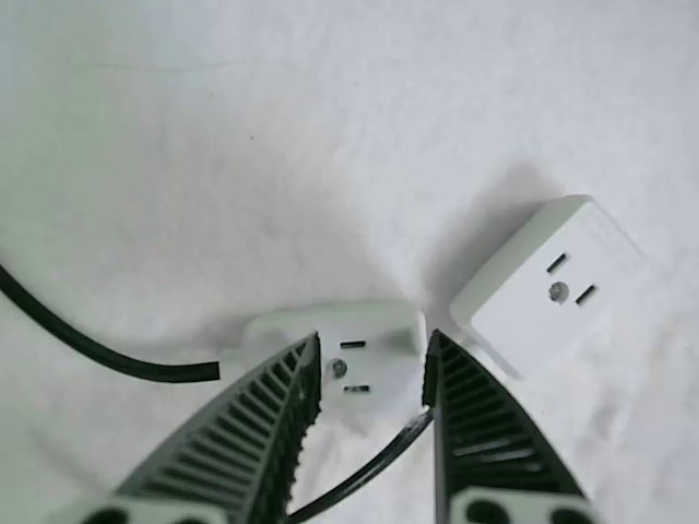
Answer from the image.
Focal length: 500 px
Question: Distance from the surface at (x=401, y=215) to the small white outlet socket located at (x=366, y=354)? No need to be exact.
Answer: 41mm

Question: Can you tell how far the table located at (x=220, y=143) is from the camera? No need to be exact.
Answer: 137mm

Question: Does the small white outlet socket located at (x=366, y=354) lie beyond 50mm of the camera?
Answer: Yes

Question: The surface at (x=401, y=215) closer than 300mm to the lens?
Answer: Yes

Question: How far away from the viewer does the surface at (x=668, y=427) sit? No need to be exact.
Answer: 154mm

